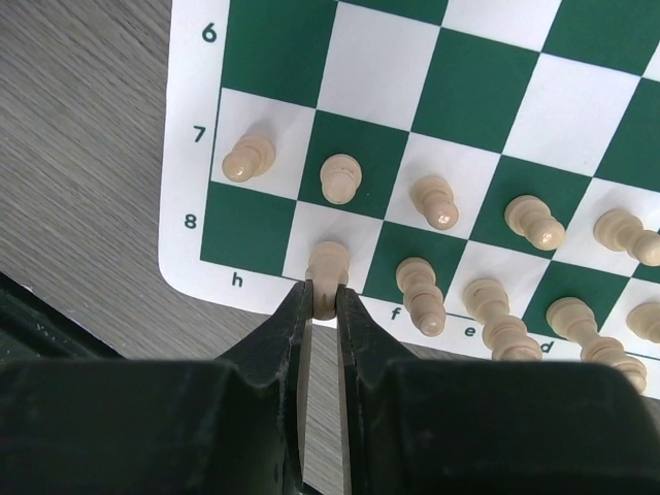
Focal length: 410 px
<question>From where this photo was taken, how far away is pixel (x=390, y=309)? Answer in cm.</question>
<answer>The camera is 18.5 cm from pixel (x=390, y=309).</answer>
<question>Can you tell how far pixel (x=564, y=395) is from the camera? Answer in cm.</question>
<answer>Somewhere near 3.2 cm.</answer>
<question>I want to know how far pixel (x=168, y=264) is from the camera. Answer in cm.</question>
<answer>About 18.2 cm.</answer>
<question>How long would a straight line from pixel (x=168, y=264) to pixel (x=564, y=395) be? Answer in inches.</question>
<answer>About 6.9 in.</answer>
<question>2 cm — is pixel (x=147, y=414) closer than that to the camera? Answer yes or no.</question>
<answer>No</answer>
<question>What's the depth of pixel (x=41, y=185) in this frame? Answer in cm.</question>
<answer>Pixel (x=41, y=185) sits about 17.2 cm away.</answer>
